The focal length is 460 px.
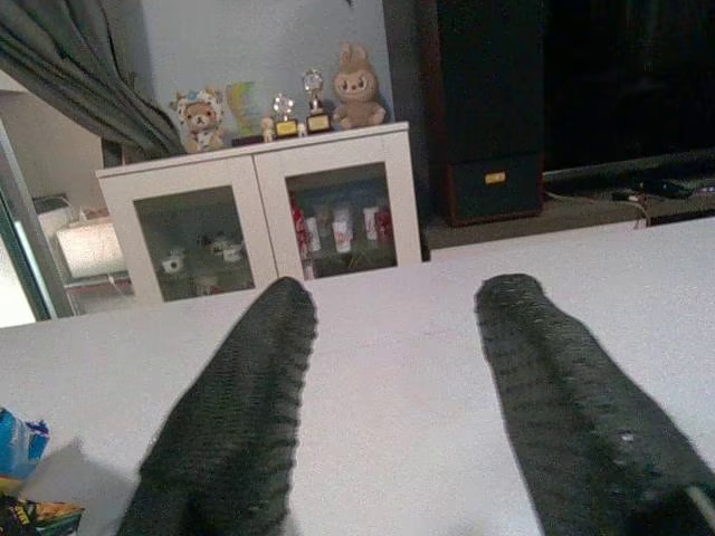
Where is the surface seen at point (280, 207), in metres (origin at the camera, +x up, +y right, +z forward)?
(0.145, -0.181, 1.024)

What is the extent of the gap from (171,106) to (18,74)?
35.1cm

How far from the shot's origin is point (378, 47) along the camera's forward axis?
3.909 feet

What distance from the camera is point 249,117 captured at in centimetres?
119.5

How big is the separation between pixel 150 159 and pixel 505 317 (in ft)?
4.313

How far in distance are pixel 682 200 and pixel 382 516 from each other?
44.28 inches

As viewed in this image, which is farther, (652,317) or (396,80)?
(396,80)

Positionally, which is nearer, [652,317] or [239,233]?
[652,317]

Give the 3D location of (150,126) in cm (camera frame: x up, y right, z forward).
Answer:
(38.2, -55.6, 118.1)

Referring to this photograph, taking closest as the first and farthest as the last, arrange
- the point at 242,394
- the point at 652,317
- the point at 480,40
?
the point at 242,394 < the point at 652,317 < the point at 480,40

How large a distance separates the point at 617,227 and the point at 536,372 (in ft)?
3.691

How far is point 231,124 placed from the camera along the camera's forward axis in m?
1.195

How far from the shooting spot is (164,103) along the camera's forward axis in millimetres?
1199

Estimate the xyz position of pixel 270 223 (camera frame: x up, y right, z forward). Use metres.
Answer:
(0.108, -0.206, 1.034)

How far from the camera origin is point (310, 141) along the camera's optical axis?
0.987 metres

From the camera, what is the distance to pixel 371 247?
111.8 cm

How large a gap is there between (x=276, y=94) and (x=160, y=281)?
1.895 feet

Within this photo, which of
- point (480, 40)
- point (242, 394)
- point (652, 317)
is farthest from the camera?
point (480, 40)

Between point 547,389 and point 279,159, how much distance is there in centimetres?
98.0

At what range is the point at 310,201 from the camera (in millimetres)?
1076

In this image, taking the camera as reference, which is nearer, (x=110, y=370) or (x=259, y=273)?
(x=110, y=370)

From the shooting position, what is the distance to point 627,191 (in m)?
1.109

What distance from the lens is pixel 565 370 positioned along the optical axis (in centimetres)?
6.5
